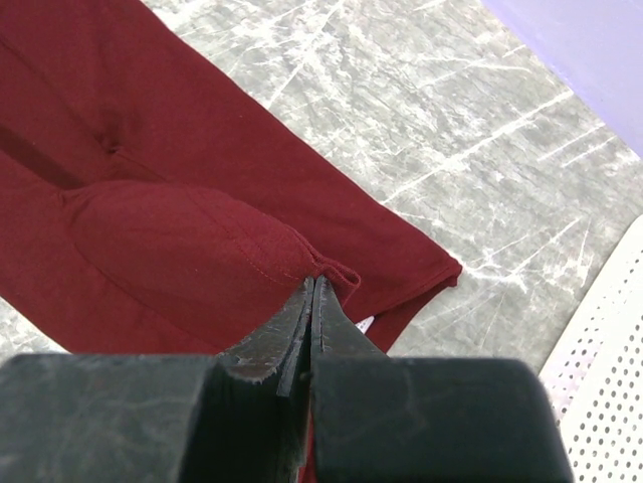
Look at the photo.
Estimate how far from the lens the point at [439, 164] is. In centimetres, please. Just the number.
36.6

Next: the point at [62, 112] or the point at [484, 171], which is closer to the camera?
point at [62, 112]

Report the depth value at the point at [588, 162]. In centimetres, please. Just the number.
39.2

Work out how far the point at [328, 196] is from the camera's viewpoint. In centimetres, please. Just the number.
33.5

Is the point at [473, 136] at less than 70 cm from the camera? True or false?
true

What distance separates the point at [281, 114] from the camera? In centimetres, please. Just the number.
35.0

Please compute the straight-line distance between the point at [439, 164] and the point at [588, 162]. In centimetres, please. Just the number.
15.9

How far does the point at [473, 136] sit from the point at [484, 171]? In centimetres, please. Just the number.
3.6

